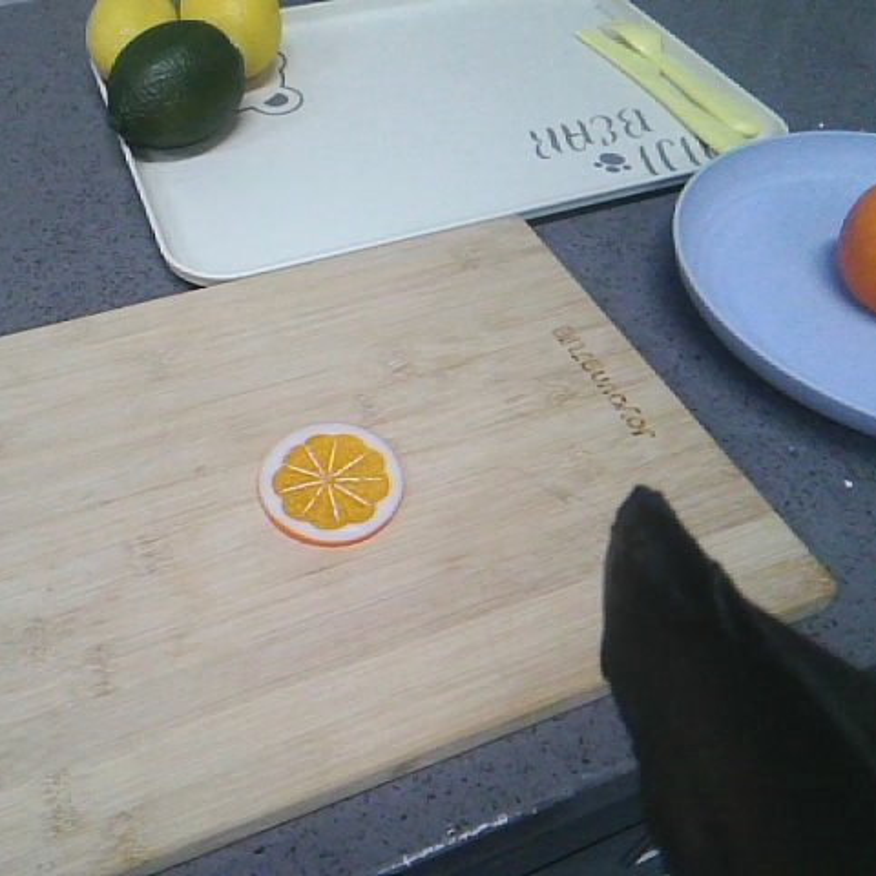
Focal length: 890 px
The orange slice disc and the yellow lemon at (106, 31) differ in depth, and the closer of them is the orange slice disc.
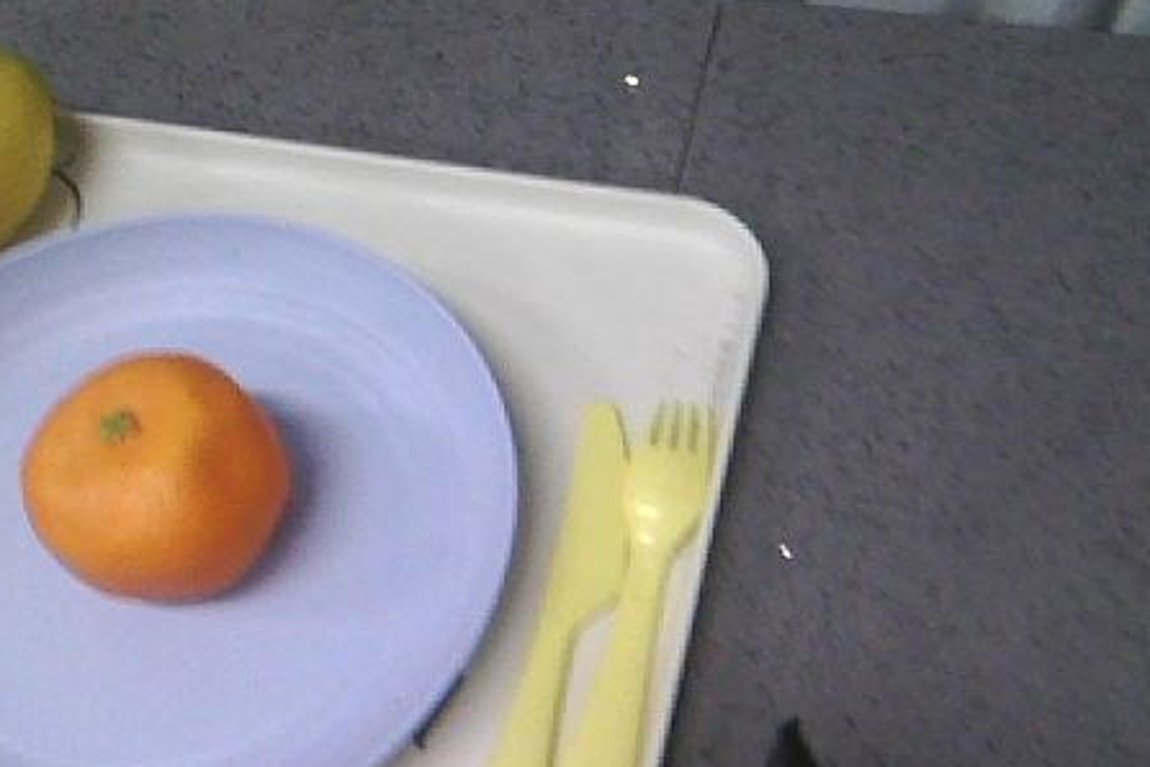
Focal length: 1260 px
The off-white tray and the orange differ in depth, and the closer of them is the orange.
